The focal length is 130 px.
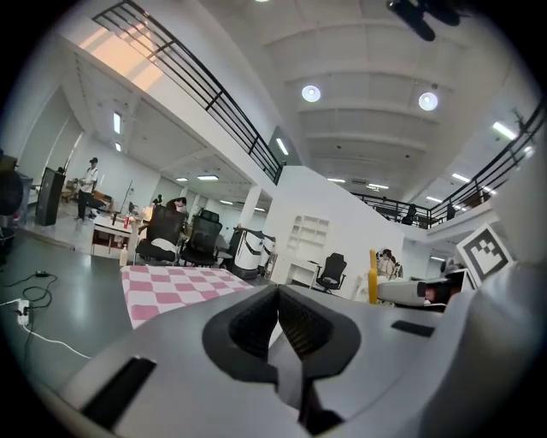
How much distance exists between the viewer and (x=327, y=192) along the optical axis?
353.1 cm

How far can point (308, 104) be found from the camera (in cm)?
397.0

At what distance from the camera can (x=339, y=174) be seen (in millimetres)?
7031

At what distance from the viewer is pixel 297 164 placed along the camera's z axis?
6.238m

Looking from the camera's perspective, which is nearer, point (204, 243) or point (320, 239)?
point (204, 243)

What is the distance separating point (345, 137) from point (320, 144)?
1294 mm

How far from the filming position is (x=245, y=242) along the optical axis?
2666mm

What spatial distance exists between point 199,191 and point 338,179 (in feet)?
26.528

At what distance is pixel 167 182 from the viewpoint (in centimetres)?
521.5

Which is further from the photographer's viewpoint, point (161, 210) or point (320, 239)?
point (320, 239)

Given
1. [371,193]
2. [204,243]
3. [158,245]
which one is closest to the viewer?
[158,245]

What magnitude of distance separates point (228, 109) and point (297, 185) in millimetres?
2822

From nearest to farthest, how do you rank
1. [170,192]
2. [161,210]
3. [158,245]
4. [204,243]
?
[158,245]
[161,210]
[204,243]
[170,192]

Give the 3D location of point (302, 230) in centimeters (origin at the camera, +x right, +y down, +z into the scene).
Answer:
(73.5, 25.1, 350.4)

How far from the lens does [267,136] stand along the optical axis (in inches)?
151.68

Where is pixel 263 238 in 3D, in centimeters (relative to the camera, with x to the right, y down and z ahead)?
(-26.9, 38.7, 294.1)

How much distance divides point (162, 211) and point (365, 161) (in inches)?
306.13

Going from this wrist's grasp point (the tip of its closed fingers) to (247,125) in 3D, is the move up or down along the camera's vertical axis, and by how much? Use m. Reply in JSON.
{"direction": "up", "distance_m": 2.662}

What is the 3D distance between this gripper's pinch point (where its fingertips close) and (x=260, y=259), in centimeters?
305.2

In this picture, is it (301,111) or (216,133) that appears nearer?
(216,133)

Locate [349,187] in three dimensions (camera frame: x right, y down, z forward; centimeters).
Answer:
(482.7, -221.0, 767.1)

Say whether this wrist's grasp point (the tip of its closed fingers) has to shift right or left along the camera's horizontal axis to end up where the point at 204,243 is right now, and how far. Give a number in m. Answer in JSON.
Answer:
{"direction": "left", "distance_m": 1.211}

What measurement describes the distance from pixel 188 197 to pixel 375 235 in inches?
308.81

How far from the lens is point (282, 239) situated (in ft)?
11.931

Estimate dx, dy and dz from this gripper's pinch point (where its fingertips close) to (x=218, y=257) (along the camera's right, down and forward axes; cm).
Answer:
(-103.5, 58.9, 206.7)

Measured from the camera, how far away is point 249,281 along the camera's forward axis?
2.546 meters

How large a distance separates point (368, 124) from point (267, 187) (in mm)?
4812
